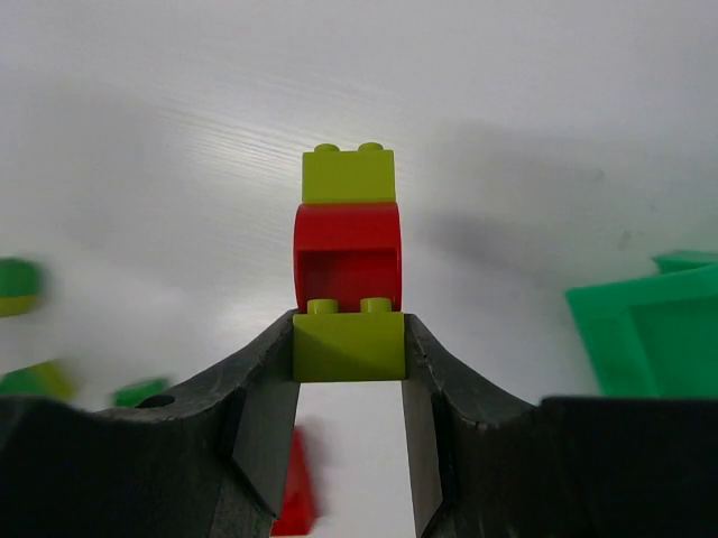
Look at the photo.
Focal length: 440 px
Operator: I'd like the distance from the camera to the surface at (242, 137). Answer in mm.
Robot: around 305 millimetres
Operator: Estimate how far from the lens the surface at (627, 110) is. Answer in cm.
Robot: around 25 centimetres
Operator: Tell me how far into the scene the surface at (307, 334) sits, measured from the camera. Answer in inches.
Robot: around 5 inches
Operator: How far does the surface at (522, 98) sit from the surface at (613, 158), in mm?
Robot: around 63 millimetres
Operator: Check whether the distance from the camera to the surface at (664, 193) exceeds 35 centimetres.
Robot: nope
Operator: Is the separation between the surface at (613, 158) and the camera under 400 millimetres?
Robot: yep
